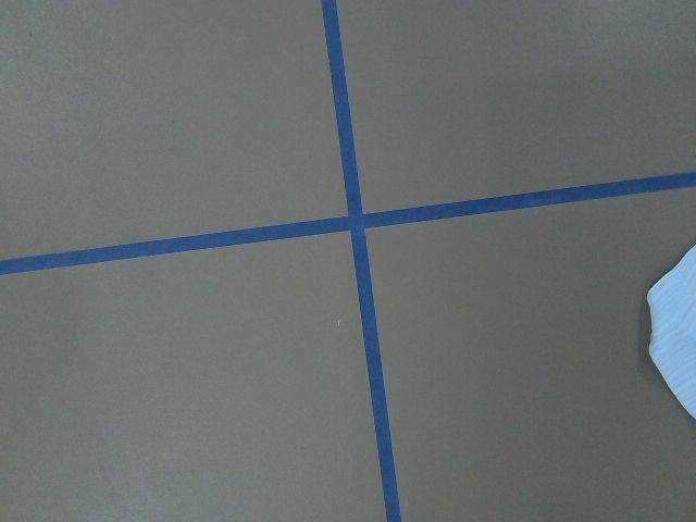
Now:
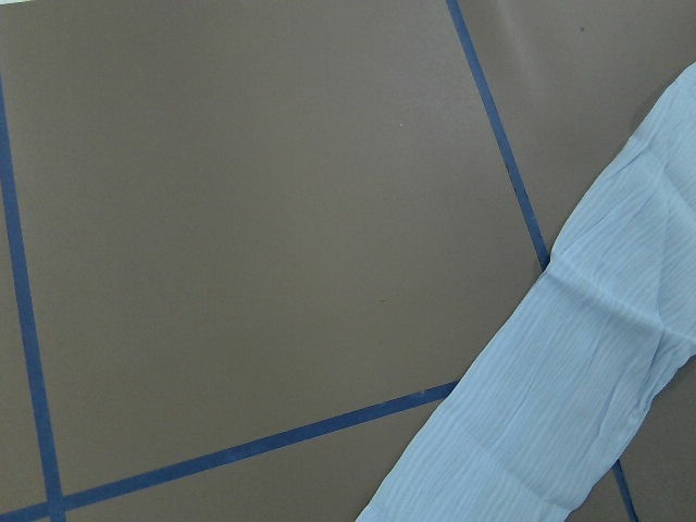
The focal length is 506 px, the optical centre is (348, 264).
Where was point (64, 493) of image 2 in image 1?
[364, 212]
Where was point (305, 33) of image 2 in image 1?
out of view
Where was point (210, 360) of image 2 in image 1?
[519, 98]
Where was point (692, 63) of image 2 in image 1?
out of view
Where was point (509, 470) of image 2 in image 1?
out of view
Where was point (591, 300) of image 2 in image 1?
out of view
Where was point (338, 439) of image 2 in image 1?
[647, 201]
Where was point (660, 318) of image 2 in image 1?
out of view
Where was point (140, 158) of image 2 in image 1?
out of view
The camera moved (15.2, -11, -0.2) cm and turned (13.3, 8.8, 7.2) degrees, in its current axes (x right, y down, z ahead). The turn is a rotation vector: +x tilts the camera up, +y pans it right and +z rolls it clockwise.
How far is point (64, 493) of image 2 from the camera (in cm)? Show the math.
Match in image 1: (364, 212)
Lens distortion: small
With the camera's turn undone = (364, 212) rotated by (-13.3, -8.8, -7.2) degrees = (286, 333)
Parallax in x = 286 - 64 = 222 px
Pixels from centre = 286 - 348 = -62 px
Depth = (focal length * move right - pixels from centre * move ahead) / parallax = (506 * 15.2 - (-62) * (-0.2)) / 222 = (7691.2 - 12.4) / 222 = 7678.8 / 222 = 34.6 cm
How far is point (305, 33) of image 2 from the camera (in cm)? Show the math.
Match in image 1: out of view, so can't triangulate
Depth by eye ~ 44.5 cm
